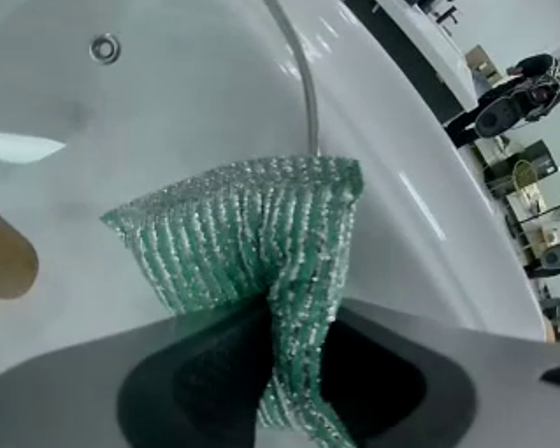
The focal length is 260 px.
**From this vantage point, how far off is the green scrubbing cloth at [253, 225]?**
The picture puts the green scrubbing cloth at [253, 225] at a depth of 0.097 m.

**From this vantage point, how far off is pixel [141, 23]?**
The picture puts pixel [141, 23] at a depth of 0.105 m.

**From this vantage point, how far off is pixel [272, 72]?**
The picture puts pixel [272, 72] at a depth of 0.096 m.

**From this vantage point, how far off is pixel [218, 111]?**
The picture puts pixel [218, 111] at a depth of 0.117 m.

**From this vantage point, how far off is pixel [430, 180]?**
The picture puts pixel [430, 180] at a depth of 0.119 m.

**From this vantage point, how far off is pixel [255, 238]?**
The picture puts pixel [255, 238] at a depth of 0.098 m.

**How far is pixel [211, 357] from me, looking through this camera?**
In camera coordinates, pixel [211, 357] has a depth of 0.077 m.

